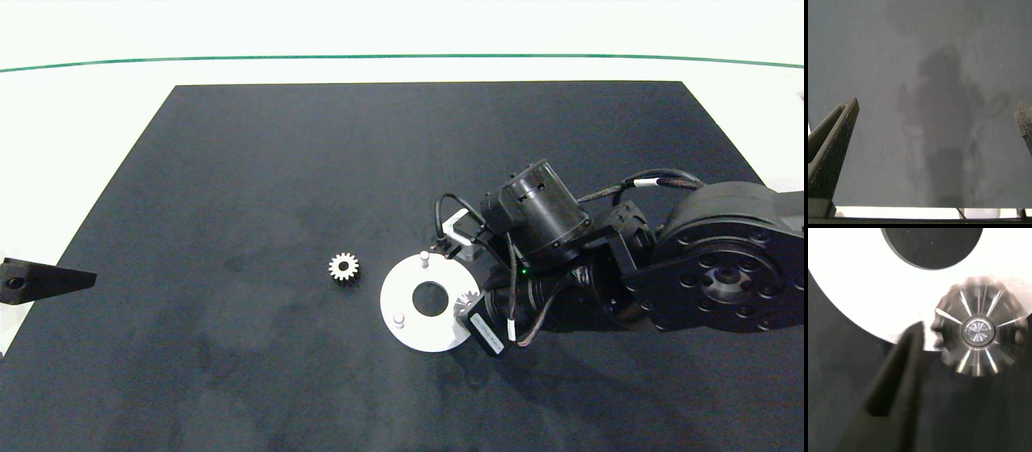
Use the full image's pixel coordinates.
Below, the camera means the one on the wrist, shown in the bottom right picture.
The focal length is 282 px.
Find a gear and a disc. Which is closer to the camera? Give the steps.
Gear: at (977, 332), depth ≈ 11.4 cm
Disc: at (847, 265), depth ≈ 14.2 cm
Depths: 11.4 < 14.2
Closer to the camera: gear
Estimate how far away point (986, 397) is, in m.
0.171
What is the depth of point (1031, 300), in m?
0.143
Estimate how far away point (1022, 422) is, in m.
0.175
